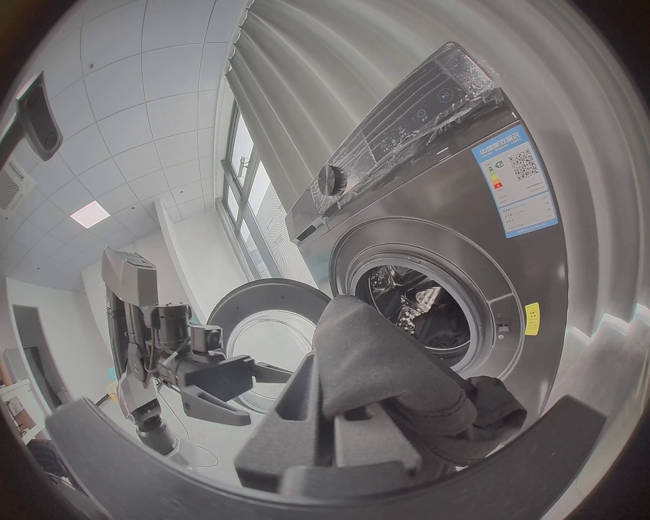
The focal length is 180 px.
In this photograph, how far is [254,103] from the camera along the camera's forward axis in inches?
39.40

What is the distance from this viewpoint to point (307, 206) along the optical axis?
423mm

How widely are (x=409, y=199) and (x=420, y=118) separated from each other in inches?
4.29

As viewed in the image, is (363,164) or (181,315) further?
(363,164)

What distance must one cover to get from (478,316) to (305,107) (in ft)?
3.639

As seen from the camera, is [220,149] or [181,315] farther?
[220,149]

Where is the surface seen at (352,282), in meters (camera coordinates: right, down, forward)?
(0.066, 0.056, 0.424)

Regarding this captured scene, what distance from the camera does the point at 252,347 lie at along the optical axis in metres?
0.423

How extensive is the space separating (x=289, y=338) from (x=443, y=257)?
1.317 ft

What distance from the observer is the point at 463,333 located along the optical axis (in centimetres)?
39.6

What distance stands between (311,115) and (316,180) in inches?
27.41

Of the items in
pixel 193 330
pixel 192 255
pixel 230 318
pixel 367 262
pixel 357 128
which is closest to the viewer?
pixel 193 330

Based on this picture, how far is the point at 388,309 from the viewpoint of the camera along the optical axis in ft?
1.985

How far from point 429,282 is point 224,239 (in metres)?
4.005

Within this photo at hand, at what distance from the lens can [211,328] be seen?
181mm

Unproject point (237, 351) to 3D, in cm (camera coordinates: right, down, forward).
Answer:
(-24.2, 25.2, 41.8)

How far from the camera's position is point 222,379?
0.159 meters

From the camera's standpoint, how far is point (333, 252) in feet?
1.406

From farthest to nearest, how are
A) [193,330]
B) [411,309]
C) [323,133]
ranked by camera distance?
[323,133] > [411,309] > [193,330]

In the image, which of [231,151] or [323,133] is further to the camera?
[231,151]

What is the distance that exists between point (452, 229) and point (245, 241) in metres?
3.833

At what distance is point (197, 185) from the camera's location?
2.673m

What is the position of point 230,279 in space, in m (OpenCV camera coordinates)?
(-2.019, 0.418, 3.467)
